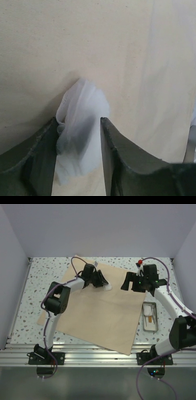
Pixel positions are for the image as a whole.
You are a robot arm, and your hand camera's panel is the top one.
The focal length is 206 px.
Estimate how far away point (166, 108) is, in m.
0.286
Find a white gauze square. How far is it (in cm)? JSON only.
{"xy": [82, 110], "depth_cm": 14.1}
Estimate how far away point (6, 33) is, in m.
0.111
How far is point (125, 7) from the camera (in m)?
0.184
